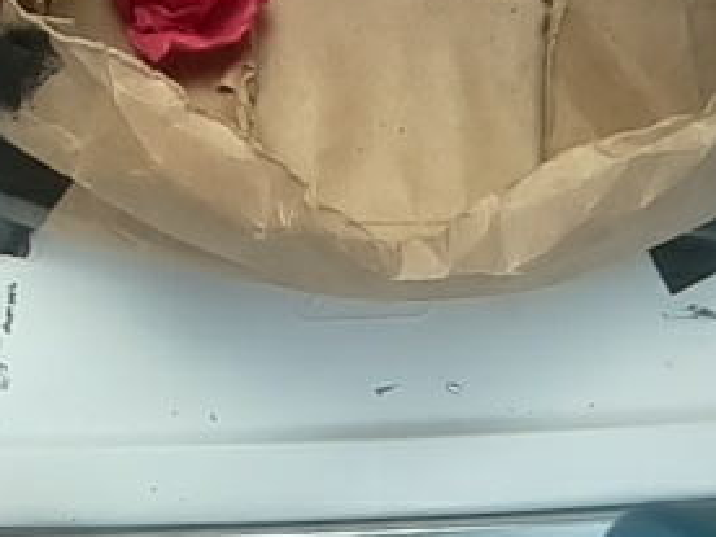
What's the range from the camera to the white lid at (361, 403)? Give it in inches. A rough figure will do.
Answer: 12
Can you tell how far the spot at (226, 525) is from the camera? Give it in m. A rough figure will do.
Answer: 0.28
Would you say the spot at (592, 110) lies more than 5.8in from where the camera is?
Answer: Yes
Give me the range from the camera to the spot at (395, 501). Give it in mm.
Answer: 289
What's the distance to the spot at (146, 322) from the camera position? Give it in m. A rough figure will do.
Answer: 0.29
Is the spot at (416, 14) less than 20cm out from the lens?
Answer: No
